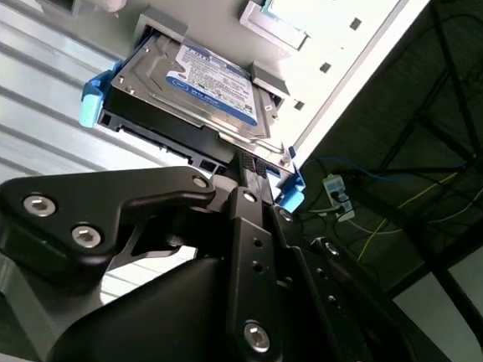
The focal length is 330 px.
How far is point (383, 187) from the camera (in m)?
1.309
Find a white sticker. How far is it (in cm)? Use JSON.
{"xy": [215, 81], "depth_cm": 21.5}
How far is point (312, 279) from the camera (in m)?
0.089
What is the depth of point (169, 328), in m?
0.066
